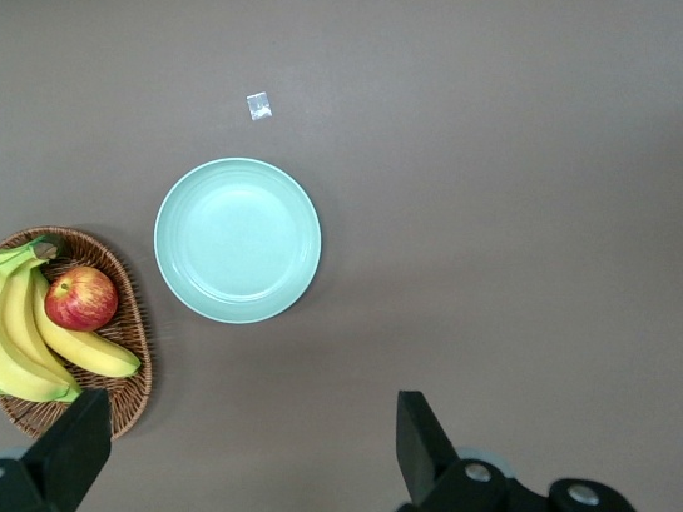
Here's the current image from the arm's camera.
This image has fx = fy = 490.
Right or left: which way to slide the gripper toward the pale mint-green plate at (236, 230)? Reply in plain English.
It's left for the pale mint-green plate.

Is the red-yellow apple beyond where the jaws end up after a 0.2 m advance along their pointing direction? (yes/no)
Yes

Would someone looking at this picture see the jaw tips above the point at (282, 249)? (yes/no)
No.

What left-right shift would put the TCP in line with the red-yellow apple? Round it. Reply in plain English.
0.22 m left, roughly.

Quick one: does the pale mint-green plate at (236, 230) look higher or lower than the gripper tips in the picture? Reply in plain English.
In the picture, the pale mint-green plate at (236, 230) appears higher than the gripper tips.

